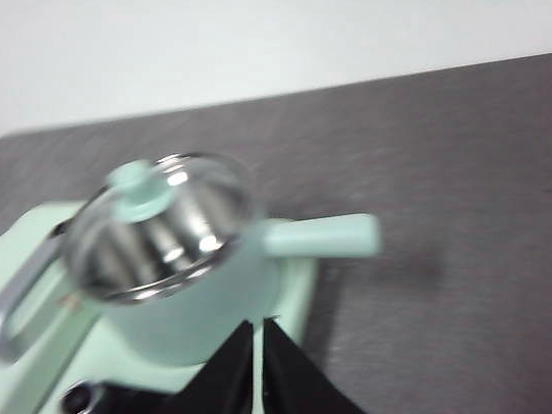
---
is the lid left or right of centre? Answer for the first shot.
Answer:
left
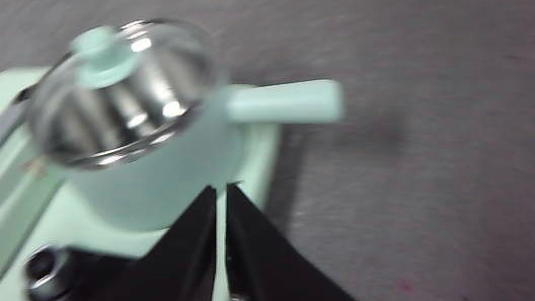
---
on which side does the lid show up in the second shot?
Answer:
left
